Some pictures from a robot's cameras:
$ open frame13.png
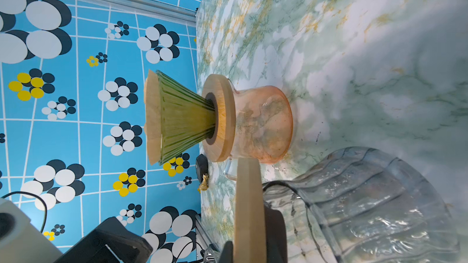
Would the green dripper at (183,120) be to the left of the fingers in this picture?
Yes.
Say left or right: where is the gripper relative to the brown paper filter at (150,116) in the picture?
right
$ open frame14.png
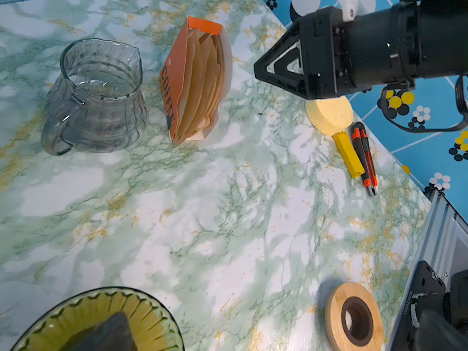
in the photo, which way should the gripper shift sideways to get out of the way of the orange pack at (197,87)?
right
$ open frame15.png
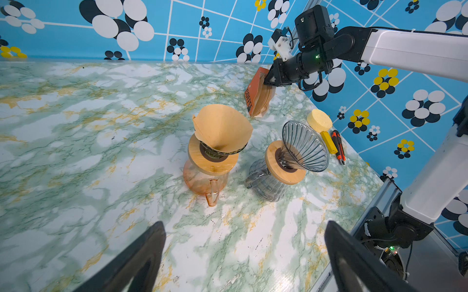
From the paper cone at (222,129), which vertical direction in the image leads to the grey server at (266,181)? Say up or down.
down
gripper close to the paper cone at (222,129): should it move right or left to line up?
left
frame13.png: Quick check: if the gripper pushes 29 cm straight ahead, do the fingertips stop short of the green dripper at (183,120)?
No.
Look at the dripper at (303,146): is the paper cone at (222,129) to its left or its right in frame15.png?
left
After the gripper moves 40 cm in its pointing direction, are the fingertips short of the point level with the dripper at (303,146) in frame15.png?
No.
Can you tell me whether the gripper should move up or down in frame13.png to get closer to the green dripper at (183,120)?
up
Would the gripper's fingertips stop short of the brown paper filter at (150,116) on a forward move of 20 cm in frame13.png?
No.
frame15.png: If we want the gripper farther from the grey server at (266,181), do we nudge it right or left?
left
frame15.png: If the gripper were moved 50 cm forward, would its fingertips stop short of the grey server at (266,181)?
No.
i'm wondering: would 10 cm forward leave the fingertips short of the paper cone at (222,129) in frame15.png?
Yes.
